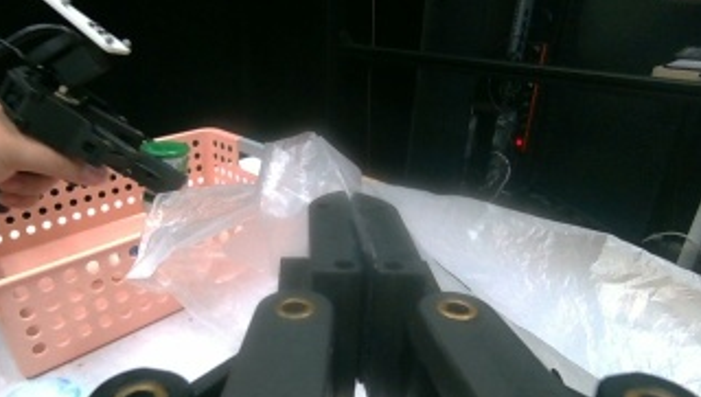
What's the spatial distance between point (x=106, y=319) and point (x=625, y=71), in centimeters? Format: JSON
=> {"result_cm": 184.7}
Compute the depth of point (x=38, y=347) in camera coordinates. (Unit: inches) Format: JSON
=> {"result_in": 11.7}
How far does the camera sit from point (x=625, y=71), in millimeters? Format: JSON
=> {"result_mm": 1713}
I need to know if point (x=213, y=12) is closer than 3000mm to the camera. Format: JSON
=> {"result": true}
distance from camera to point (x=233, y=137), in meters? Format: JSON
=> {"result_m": 0.545}
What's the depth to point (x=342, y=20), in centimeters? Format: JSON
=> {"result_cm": 144.7}
